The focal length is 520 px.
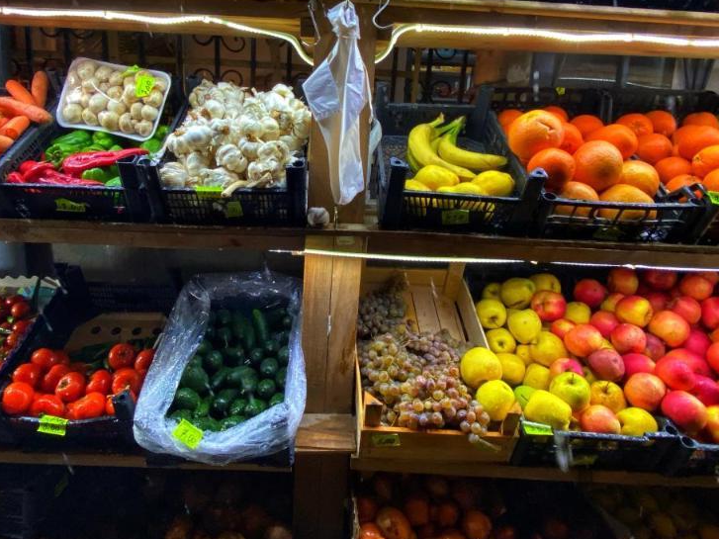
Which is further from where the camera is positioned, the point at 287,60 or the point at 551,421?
the point at 287,60

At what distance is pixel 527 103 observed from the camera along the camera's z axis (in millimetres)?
1866

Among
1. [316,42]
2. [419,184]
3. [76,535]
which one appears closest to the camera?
[316,42]

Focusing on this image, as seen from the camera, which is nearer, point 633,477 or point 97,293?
point 633,477

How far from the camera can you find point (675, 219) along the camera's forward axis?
59.5 inches

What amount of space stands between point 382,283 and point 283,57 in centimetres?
104

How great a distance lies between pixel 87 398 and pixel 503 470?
4.41 ft

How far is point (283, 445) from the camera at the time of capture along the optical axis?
169 centimetres

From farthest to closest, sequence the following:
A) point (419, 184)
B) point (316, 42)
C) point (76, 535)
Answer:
point (76, 535) → point (419, 184) → point (316, 42)

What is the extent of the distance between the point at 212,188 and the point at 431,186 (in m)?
0.64

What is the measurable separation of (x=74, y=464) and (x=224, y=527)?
1.83ft

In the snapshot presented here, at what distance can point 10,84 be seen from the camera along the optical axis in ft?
5.73

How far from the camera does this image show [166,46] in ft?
6.71

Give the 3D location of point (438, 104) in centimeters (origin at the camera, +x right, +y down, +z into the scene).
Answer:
(29, -61, 185)

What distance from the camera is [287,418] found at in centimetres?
168

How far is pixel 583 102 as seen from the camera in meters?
1.91

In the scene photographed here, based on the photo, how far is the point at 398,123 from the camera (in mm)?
1839

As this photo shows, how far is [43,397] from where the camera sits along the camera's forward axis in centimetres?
169

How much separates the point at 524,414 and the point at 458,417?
9.1 inches

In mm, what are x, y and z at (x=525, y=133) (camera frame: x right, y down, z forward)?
(498, -419, 1552)

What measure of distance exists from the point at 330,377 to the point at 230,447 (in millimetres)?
368

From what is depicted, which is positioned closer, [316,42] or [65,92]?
[316,42]

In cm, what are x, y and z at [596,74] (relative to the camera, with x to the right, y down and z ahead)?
(99, -82, 214)
